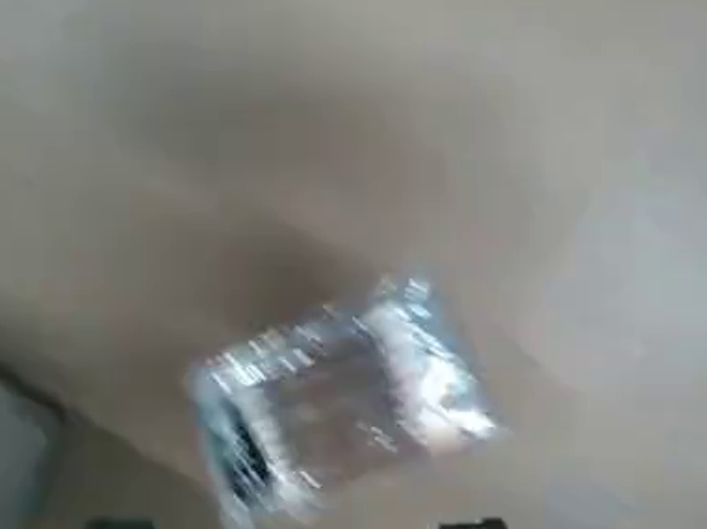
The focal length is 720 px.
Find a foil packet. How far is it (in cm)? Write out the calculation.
Pixel: (347, 392)
Endpoints: (206, 461), (457, 348)
Span in pixels = sqrt((457 - 206)^2 + (461 - 348)^2) = 275 px
True span ≈ 11.4 cm
Distance from the camera = focal length * true span / span in pixels = 720 * 11.4 / 275 = 29.8 cm
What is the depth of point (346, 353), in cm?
28.4
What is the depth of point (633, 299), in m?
0.267
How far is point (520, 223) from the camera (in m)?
0.266
